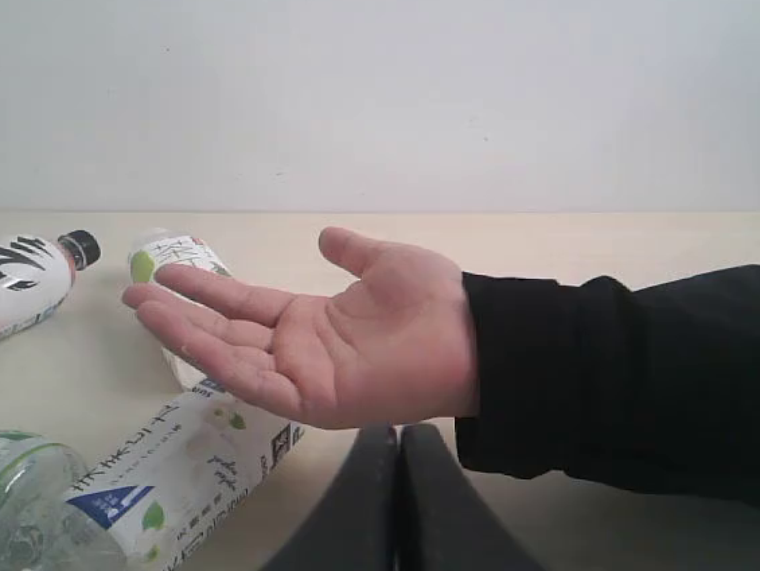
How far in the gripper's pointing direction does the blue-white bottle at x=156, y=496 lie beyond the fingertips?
Roughly 14.6 centimetres

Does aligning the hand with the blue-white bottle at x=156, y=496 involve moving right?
Nope

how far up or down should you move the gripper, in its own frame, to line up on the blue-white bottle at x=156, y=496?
11.8 centimetres down

